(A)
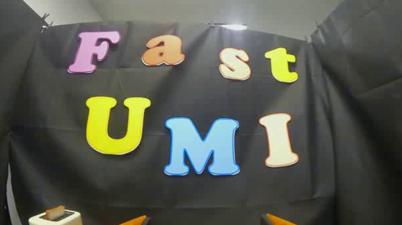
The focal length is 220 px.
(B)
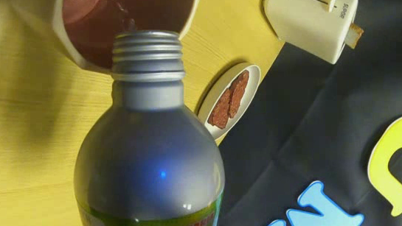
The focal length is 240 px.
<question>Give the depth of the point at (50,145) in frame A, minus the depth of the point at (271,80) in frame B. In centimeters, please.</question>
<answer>14.3 cm</answer>
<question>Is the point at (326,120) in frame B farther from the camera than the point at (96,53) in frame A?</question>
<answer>no</answer>
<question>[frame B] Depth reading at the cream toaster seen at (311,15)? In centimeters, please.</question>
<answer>approximately 35.4 cm</answer>
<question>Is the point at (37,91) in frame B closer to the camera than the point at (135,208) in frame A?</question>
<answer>yes</answer>
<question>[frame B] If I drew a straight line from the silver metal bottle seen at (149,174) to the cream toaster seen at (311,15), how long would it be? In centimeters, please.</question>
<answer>approximately 41.3 cm</answer>
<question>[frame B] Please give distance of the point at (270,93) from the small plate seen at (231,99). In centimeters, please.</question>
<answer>approximately 29.9 cm</answer>
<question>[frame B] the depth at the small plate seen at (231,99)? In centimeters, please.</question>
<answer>approximately 52.7 cm</answer>
